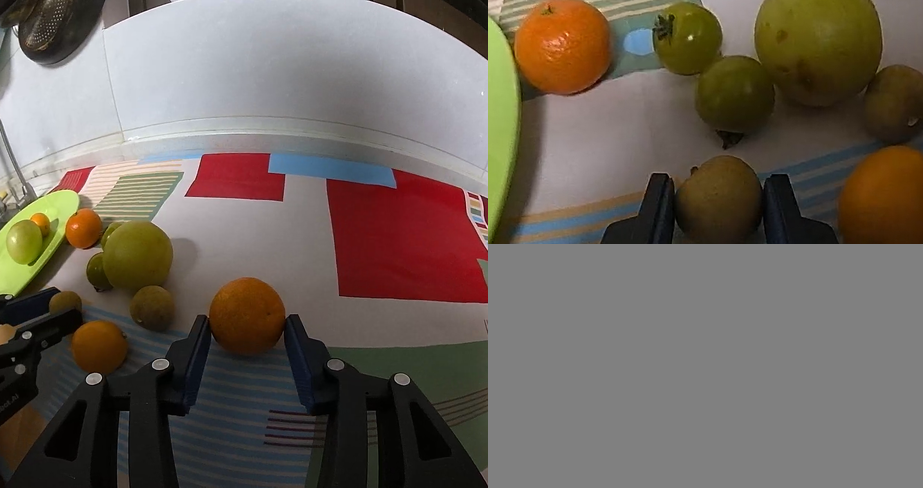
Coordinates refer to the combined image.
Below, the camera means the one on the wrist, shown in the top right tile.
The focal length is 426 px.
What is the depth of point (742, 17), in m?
0.203
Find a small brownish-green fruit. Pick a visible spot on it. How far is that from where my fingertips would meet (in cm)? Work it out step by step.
Where the fingertips would meet: at (717, 189), depth ≈ 13.1 cm
Small brownish-green fruit: at (720, 208), depth ≈ 10.9 cm
Ahead = object depth - fingertip depth = 10.9 - 13.1 = -2.2 cm
Right of the fingertips ≈ 0.1 cm
Down from the fingertips ≈ 0.0 cm
Straight-line distance = √(ahead² + right² + down²) = √((-2.2)² + 0.1² + 0.0²) = 2.2 cm
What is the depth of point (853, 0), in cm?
14.2
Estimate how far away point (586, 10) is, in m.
0.164
